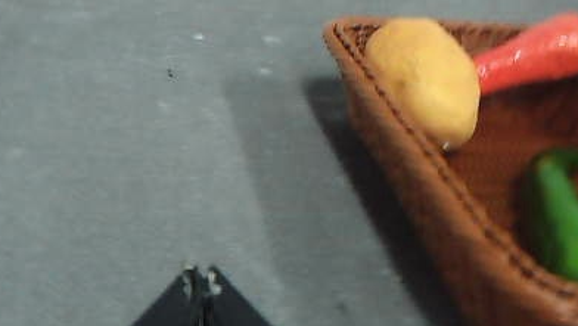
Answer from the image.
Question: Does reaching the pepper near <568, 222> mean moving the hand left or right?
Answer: right

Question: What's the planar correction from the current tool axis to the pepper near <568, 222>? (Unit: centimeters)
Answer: 16.9 centimeters right, 6.6 centimeters down

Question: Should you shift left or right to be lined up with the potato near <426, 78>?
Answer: right

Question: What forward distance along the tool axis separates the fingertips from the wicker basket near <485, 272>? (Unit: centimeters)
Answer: 10.2 centimeters

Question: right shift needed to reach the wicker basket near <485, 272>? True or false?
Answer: true

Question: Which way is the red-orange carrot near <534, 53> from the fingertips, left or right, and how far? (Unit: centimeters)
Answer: 21.7 centimeters right

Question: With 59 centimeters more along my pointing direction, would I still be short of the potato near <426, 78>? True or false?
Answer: false

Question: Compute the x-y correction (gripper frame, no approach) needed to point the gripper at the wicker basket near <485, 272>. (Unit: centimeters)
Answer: 10.5 centimeters right, 5.6 centimeters down

